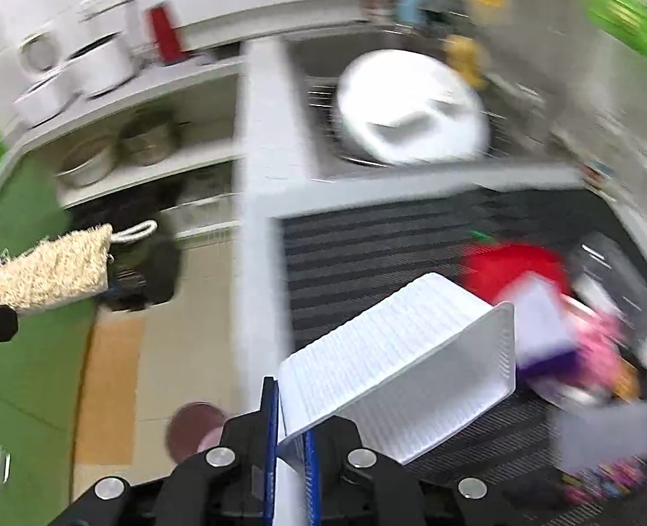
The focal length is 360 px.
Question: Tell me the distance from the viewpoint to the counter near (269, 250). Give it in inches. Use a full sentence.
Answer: The camera's distance to the counter near (269, 250) comes out to 13.7 inches.

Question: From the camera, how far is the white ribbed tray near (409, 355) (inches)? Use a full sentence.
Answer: The image puts the white ribbed tray near (409, 355) at a depth of 4.1 inches.

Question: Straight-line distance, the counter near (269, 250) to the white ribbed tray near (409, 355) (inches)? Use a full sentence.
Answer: Going straight from the counter near (269, 250) to the white ribbed tray near (409, 355) covers 10.3 inches.

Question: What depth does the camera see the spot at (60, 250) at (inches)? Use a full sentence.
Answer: Relative to the camera, the spot at (60, 250) sits at a depth of 5.8 inches.

